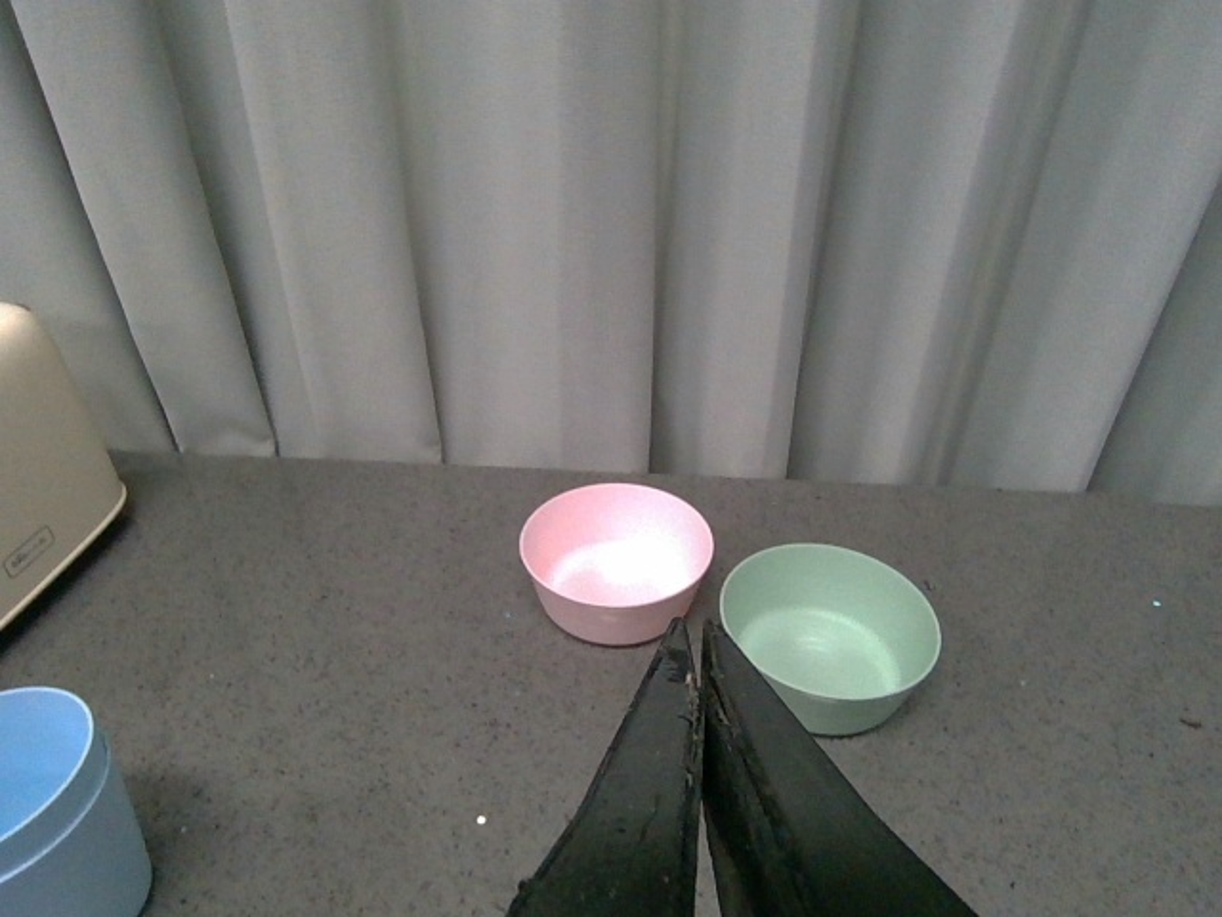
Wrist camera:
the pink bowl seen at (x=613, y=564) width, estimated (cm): 11.6
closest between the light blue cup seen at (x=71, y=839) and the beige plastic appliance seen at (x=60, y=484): light blue cup
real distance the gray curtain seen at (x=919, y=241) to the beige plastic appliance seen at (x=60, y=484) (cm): 60.0
